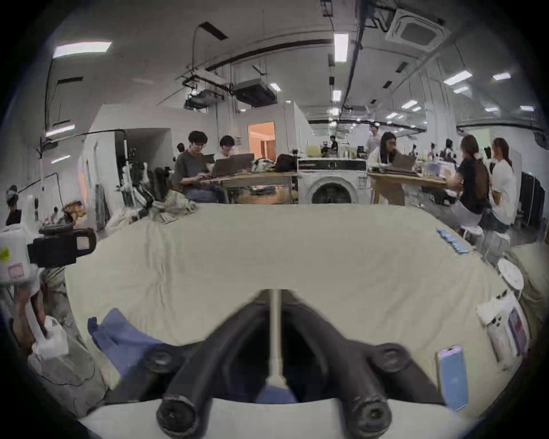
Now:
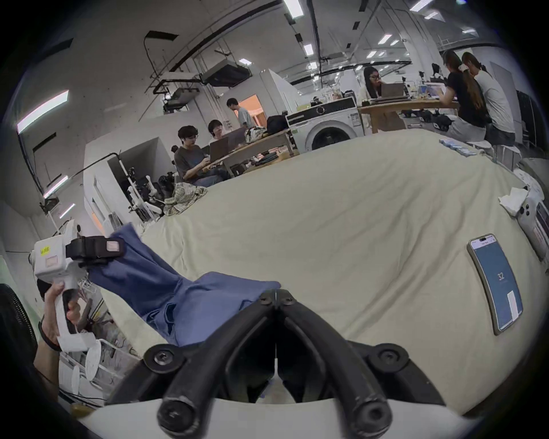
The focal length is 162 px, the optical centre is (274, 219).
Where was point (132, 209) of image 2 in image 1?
[119, 189]
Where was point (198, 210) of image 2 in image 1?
[184, 228]
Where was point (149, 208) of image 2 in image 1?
[134, 195]
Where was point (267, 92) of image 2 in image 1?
[284, 123]
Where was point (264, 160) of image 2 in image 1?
[262, 192]
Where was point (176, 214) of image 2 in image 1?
[161, 223]
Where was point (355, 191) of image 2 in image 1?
[350, 276]
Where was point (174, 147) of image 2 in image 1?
[180, 146]
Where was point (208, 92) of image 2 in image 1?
[231, 104]
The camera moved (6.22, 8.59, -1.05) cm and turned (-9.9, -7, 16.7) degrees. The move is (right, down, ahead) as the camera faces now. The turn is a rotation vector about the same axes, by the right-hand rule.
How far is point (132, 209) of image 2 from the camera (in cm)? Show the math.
Same point in image 1: (119, 189)
Lens distortion: too large to triangulate
Estimated depth ≈ 257.0 cm
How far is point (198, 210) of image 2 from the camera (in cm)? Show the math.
Same point in image 1: (184, 228)
Lens distortion: too large to triangulate
Estimated depth ≈ 79.5 cm
